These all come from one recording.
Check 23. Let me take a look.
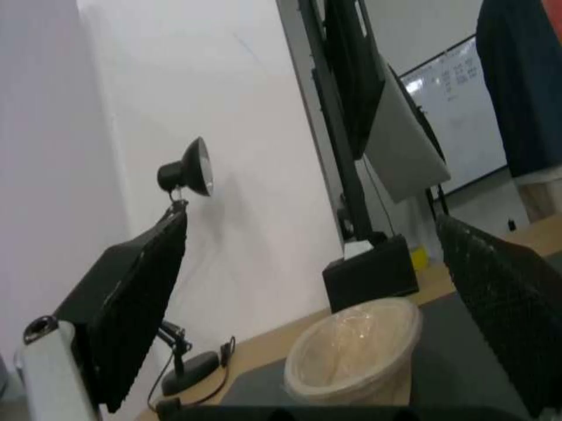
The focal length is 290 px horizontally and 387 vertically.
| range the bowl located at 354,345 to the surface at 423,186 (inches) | 65.2 |
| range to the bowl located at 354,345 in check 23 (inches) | 15.7 |
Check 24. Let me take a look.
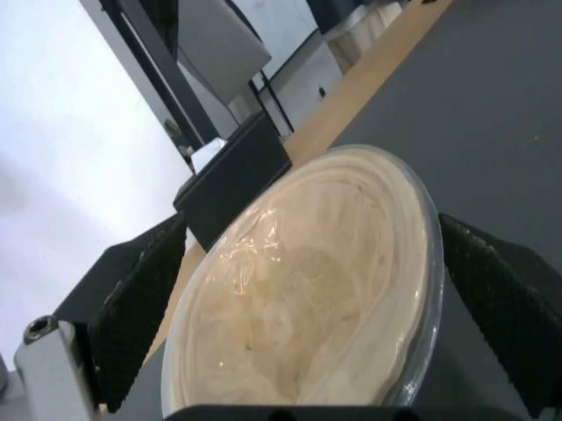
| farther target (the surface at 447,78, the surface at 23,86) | surface at 23,86 |
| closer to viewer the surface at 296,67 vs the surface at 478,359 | surface at 478,359 |
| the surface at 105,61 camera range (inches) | 22.4 |
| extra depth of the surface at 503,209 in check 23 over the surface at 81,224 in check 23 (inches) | 59.2 |
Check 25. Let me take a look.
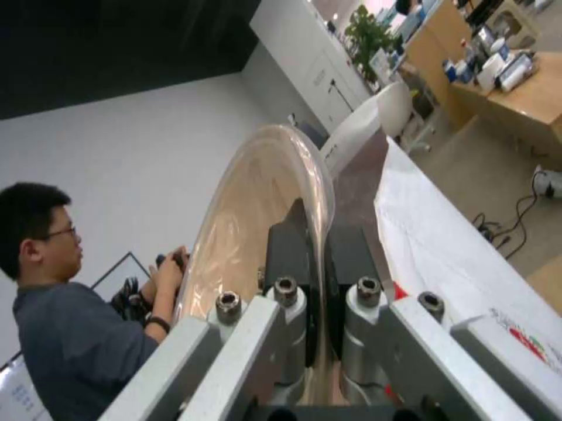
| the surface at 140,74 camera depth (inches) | 143.6 |
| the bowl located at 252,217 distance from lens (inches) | 7.7 |
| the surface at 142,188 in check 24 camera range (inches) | 24.6 |
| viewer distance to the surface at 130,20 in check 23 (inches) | 39.8 |
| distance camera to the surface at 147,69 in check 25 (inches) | 148.0 |
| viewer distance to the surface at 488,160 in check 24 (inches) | 8.3 |
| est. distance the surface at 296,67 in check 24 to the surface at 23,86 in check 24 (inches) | 94.6 |
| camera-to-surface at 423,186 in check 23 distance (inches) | 71.3 |
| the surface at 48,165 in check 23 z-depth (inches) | 33.5 |
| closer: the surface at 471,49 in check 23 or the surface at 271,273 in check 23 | surface at 271,273 in check 23 |
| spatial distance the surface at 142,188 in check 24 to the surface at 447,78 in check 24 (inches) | 23.2 |
